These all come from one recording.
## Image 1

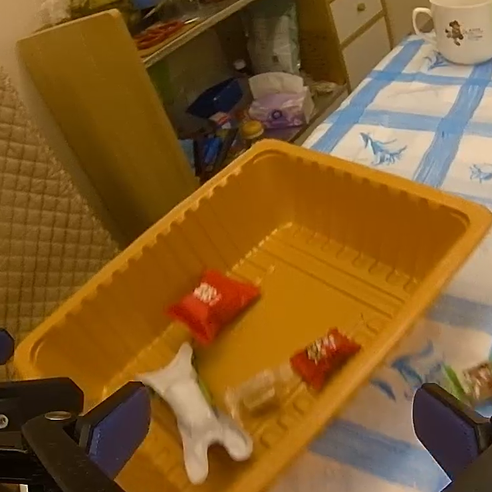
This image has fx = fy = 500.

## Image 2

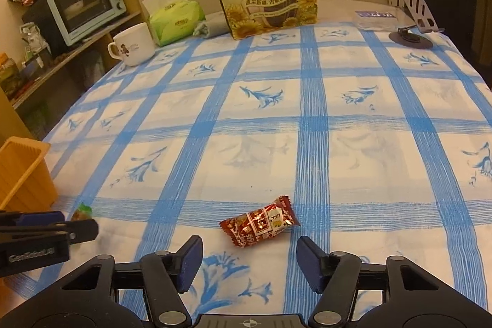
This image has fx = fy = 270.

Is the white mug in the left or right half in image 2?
left
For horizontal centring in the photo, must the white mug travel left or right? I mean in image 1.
left
